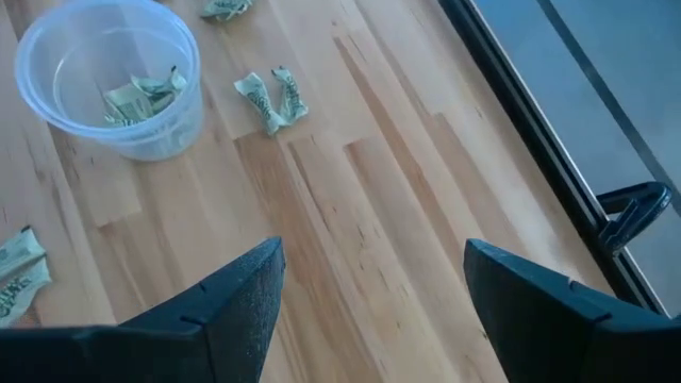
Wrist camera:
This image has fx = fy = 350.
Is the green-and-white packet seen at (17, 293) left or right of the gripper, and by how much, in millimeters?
left: 249
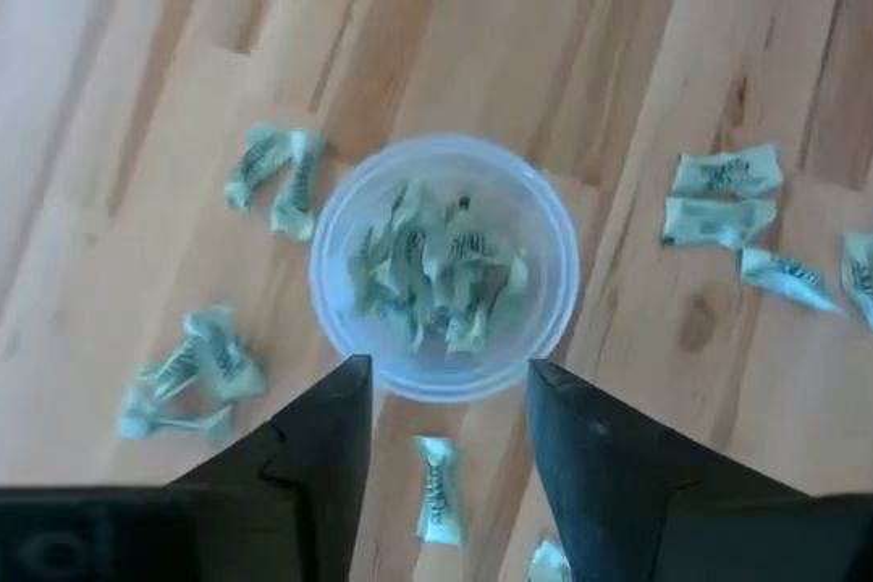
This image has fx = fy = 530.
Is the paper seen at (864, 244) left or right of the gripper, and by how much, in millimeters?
right: 241
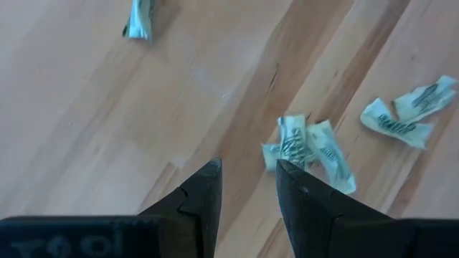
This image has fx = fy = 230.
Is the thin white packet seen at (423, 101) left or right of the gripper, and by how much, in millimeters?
right: 161
